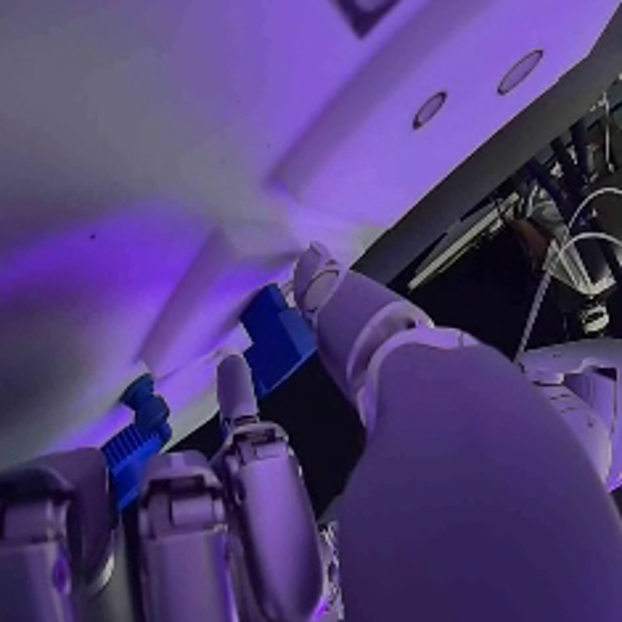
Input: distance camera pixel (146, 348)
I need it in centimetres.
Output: 11 centimetres
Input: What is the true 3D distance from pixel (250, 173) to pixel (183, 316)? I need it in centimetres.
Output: 5 centimetres
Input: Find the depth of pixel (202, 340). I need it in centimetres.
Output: 13 centimetres
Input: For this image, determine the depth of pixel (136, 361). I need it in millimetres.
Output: 111 millimetres
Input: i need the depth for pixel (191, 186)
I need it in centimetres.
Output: 7 centimetres
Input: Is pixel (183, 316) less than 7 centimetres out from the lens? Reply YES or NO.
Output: NO
